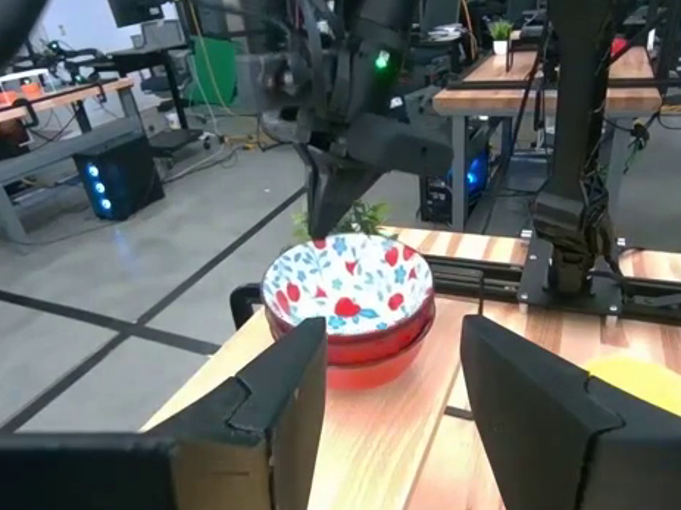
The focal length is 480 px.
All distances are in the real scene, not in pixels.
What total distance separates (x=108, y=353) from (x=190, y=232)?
110.2cm

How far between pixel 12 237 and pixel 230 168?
5.287 ft

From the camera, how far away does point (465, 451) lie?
0.47 metres

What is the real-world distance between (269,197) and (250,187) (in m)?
0.29

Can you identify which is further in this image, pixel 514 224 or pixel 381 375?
pixel 514 224

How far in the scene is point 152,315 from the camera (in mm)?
2238

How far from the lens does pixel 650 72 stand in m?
1.76

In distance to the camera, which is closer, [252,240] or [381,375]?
[381,375]

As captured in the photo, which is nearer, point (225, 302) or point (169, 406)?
point (169, 406)

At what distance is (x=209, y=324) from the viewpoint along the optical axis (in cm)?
212.0

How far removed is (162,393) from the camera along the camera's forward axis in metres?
1.79

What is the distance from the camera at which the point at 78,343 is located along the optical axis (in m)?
2.13

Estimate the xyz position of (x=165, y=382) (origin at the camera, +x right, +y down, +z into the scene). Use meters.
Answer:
(-0.668, 0.489, 1.833)

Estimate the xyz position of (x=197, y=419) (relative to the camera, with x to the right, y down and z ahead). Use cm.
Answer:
(-1.8, 2.1, 6.2)

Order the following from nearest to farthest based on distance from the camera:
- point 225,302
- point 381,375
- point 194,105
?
point 381,375 < point 225,302 < point 194,105

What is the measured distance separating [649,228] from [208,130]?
145.59 inches

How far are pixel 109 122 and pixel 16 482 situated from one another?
395.3cm

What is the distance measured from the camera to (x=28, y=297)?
254.4cm

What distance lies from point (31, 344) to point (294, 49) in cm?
237.7

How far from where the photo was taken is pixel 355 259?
1.266 ft

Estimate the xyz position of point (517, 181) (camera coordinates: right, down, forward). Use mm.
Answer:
(1064, -443, 2838)

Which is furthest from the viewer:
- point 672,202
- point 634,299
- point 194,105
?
point 194,105

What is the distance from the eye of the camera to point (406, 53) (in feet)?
1.06
